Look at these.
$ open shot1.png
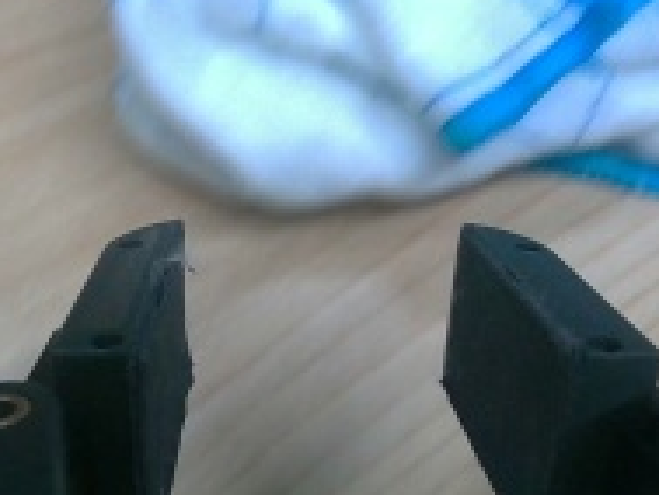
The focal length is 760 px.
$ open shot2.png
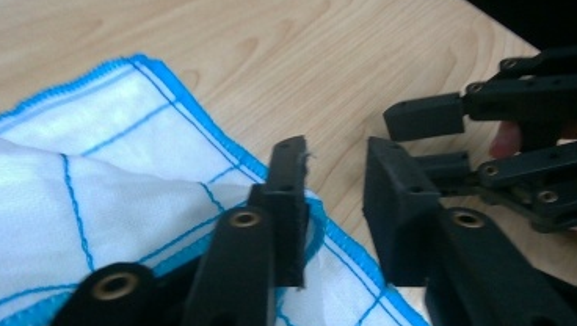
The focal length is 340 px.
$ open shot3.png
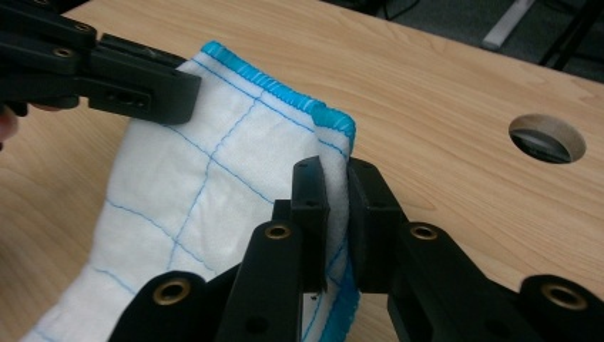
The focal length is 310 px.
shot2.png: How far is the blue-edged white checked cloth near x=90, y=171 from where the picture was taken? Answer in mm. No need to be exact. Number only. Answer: 147
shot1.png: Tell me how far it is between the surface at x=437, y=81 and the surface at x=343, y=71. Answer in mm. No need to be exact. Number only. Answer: 19
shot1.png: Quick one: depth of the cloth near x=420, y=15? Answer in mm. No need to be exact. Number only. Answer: 145
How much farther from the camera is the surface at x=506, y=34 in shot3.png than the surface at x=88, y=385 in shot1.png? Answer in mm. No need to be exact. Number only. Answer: 1170
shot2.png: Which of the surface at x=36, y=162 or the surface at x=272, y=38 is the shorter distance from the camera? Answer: surface at x=36, y=162
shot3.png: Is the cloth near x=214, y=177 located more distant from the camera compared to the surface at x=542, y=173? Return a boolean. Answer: False
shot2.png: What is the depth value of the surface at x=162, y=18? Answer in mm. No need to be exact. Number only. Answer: 217
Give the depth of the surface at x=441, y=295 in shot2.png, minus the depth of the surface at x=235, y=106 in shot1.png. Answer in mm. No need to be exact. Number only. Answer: -75
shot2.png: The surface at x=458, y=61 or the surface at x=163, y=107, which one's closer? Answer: surface at x=163, y=107
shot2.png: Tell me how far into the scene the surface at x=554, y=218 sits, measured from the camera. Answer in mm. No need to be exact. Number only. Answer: 124
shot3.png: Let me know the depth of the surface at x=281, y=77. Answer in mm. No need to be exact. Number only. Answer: 296
